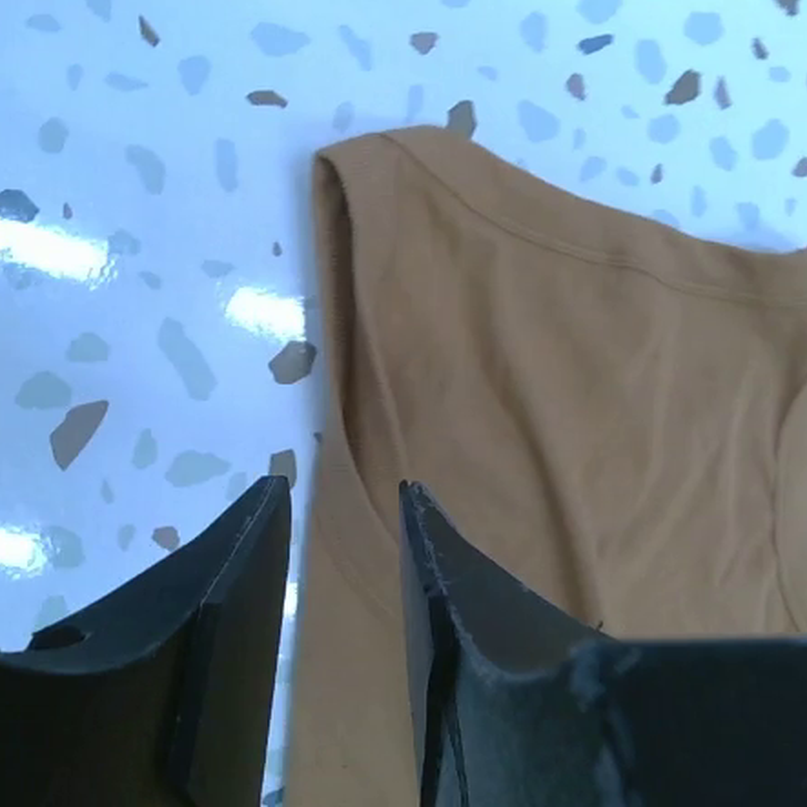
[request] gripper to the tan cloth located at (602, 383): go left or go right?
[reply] right
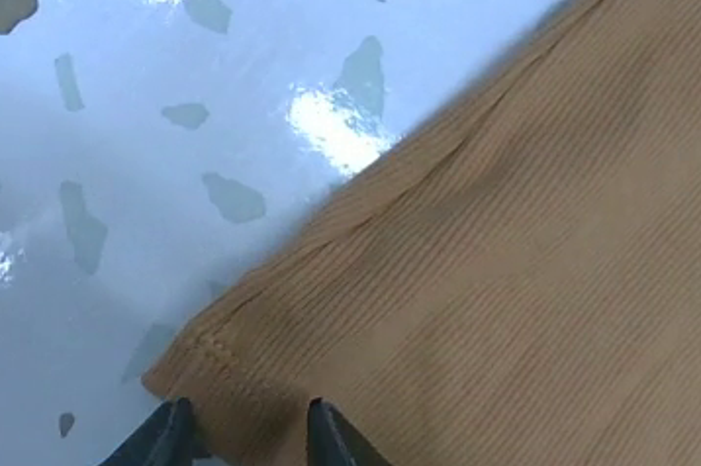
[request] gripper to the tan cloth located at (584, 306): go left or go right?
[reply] right
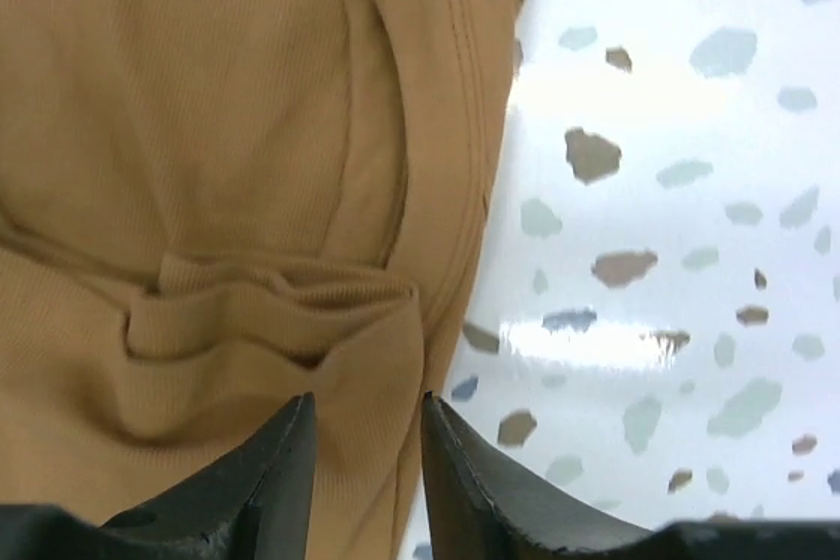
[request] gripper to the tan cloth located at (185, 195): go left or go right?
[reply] left
